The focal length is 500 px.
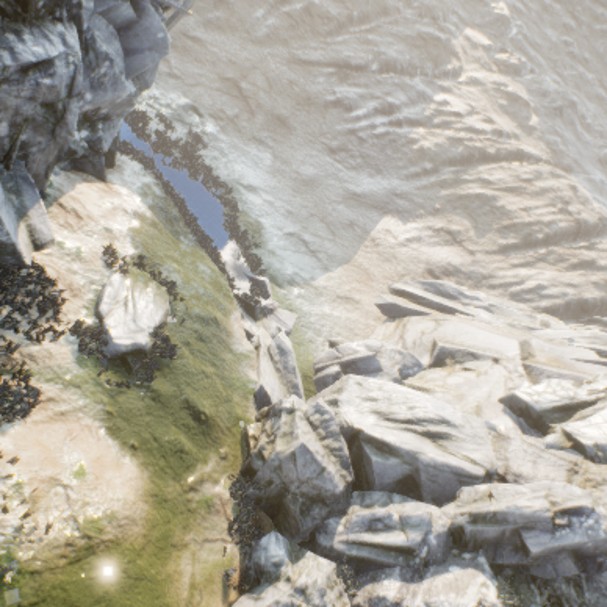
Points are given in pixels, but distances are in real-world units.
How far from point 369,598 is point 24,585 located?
849 cm

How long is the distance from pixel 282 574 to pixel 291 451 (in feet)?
10.2

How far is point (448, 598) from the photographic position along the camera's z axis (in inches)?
504

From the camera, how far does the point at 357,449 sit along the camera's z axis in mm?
16767

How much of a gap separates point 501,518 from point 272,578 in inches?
257

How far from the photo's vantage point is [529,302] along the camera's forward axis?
3510 centimetres

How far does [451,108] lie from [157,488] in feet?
146

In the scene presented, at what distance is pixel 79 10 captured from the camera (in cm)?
1280

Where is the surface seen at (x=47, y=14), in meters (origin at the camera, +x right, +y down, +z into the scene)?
(-6.15, -6.94, 11.87)

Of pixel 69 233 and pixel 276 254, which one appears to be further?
pixel 276 254

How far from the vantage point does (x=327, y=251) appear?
30.1 metres

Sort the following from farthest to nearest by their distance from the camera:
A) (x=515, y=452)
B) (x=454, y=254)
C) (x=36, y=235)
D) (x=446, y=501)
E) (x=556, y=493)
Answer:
(x=454, y=254)
(x=515, y=452)
(x=446, y=501)
(x=556, y=493)
(x=36, y=235)

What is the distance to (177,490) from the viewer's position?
12802mm

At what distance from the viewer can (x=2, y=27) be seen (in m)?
10.6

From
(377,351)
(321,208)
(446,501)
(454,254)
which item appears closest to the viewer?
(446,501)

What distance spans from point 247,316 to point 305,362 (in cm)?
330

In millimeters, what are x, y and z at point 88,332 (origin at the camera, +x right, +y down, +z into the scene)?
(-5641, 752, 13036)

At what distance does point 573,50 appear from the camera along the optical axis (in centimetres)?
7541

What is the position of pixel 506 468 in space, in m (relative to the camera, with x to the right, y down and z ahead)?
(6.84, 5.57, 17.09)

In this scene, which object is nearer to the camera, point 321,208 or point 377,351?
point 377,351

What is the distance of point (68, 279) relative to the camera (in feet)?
44.6

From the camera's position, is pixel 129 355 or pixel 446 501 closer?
pixel 129 355

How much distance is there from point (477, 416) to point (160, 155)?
1964 centimetres
